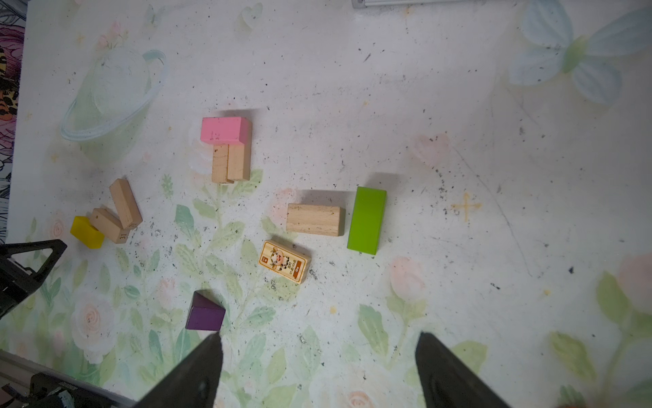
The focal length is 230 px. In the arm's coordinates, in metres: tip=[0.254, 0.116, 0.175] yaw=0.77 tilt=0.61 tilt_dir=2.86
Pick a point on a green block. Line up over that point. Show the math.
Green block: pixel (370, 197)
Where the gripper would land: (366, 273)
Gap right in the picture ≈ 0.008 m
Gap up in the picture ≈ 0.074 m
Picture right, in the arm's axes = (cos(yaw), sin(yaw)) = (cos(0.77), sin(0.77)) = (0.718, 0.696)
Picture up, in the arm's axes = (-sin(yaw), cos(yaw)) = (-0.696, 0.718)
Move = gap right × picture right + gap up × picture up = 0.008 × (0.718, 0.696) + 0.074 × (-0.696, 0.718) = (-0.046, 0.059) m
Goal = tip + move = (0.254, 0.116) + (-0.046, 0.059) = (0.208, 0.175) m
Length of the move = √((-0.046)² + 0.059²) = 0.075 m
Lined up before the move (within 0.02 m)? 0.075 ≥ 0.02, so no
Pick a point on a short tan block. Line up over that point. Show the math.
Short tan block: pixel (320, 220)
Where the gripper would land: (366, 273)
Gap right in the picture ≈ -0.045 m
Gap up in the picture ≈ 0.054 m
Picture right, in the arm's axes = (cos(yaw), sin(yaw)) = (cos(0.77), sin(0.77)) = (0.718, 0.696)
Picture up, in the arm's axes = (-sin(yaw), cos(yaw)) = (-0.696, 0.718)
Move = gap right × picture right + gap up × picture up = -0.045 × (0.718, 0.696) + 0.054 × (-0.696, 0.718) = (-0.070, 0.007) m
Goal = tip + move = (0.254, 0.116) + (-0.070, 0.007) = (0.184, 0.123) m
Length of the move = √((-0.070)² + 0.007²) = 0.070 m
Lined up before the move (within 0.02 m)? 0.070 ≥ 0.02, so no
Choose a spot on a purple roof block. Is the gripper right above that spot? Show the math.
Purple roof block: pixel (207, 313)
Where the gripper would land: (366, 273)
Gap right in the picture ≈ -0.201 m
Gap up in the picture ≈ -0.055 m
Picture right, in the arm's axes = (cos(yaw), sin(yaw)) = (cos(0.77), sin(0.77)) = (0.718, 0.696)
Picture up, in the arm's axes = (-sin(yaw), cos(yaw)) = (-0.696, 0.718)
Move = gap right × picture right + gap up × picture up = -0.201 × (0.718, 0.696) + (-0.055) × (-0.696, 0.718) = (-0.106, -0.179) m
Goal = tip + move = (0.254, 0.116) + (-0.106, -0.179) = (0.148, -0.063) m
Length of the move = √((-0.106)² + (-0.179)²) = 0.208 m
Lined up (within 0.02 m)? 0.208 ≥ 0.02, so no
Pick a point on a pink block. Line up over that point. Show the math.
Pink block: pixel (222, 131)
Where the gripper would land: (366, 273)
Gap right in the picture ≈ -0.171 m
Gap up in the picture ≈ 0.161 m
Picture right, in the arm's axes = (cos(yaw), sin(yaw)) = (cos(0.77), sin(0.77)) = (0.718, 0.696)
Picture up, in the arm's axes = (-sin(yaw), cos(yaw)) = (-0.696, 0.718)
Move = gap right × picture right + gap up × picture up = -0.171 × (0.718, 0.696) + 0.161 × (-0.696, 0.718) = (-0.235, -0.003) m
Goal = tip + move = (0.254, 0.116) + (-0.235, -0.003) = (0.019, 0.113) m
Length of the move = √((-0.235)² + (-0.003)²) = 0.235 m
Lined up before the move (within 0.02 m)? 0.235 ≥ 0.02, so no
